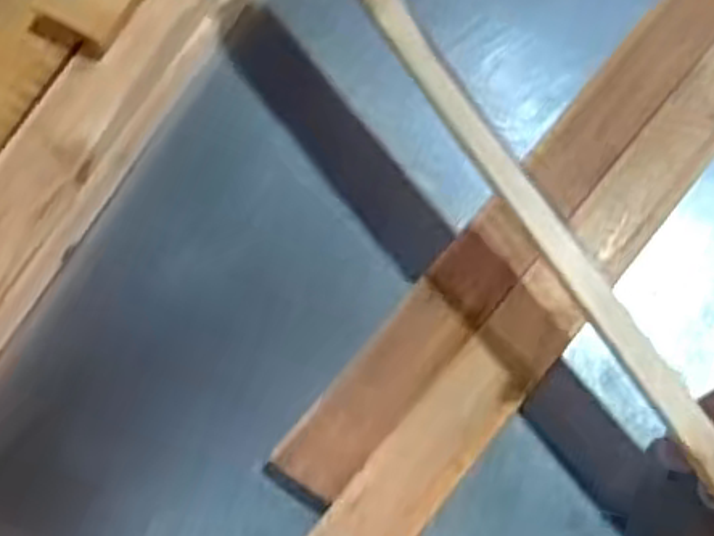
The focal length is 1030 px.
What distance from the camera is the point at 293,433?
633 mm

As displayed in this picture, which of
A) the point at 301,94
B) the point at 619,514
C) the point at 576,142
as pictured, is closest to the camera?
the point at 619,514

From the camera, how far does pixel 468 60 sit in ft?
2.45

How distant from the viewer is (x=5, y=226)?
673 mm

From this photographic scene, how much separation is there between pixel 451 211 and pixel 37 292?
0.26 m

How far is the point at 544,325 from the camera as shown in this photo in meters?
0.65

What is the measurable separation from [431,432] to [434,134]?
205 millimetres

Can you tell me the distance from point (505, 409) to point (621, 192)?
0.554ft

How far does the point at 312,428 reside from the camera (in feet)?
2.07

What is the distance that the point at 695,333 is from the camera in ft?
2.13

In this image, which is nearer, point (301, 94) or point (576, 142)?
point (576, 142)

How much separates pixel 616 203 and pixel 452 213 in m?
0.11

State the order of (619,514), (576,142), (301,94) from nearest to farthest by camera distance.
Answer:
1. (619,514)
2. (576,142)
3. (301,94)

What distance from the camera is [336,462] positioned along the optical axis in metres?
0.63

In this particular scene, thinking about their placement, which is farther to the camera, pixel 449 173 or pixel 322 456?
pixel 449 173

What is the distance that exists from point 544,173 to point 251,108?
0.21m

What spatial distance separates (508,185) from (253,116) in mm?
233

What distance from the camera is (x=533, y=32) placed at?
2.534ft

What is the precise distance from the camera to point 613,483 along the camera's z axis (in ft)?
2.06

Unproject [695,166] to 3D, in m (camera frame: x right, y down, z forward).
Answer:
(0.231, -0.069, 0.679)

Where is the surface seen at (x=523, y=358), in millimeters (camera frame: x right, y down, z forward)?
(104, 56, 640)

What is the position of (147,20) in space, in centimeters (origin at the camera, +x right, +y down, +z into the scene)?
(-14.0, -16.9, 72.7)
